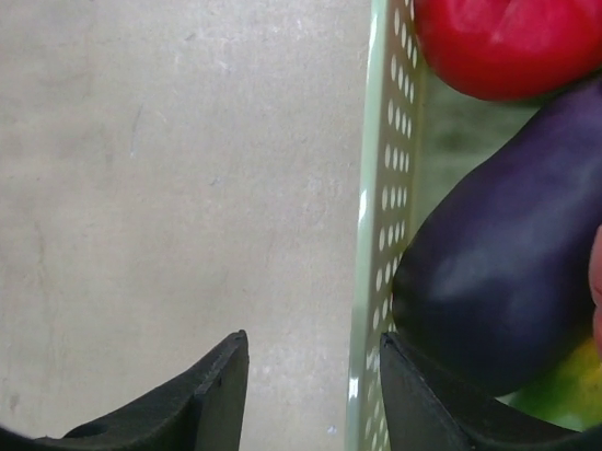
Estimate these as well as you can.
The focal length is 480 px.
From the jaws, how far left or right is the red tomato? Tell me briefly. Answer: It comes to 64mm to the right.
In gripper-forward terms, how far away is the dark purple eggplant from the tips? Tell me briefly. Answer: Estimated 21mm.
how far ahead along the gripper direction is the red tomato
Tell me briefly. Answer: 76mm along the approach axis.
Is the tool tip left of the basket at pixel (441, 152)? Yes or no? Answer: yes
Test item: indicate whether the dark purple eggplant is located left or right of the gripper. Tell me briefly. Answer: I'm going with right.
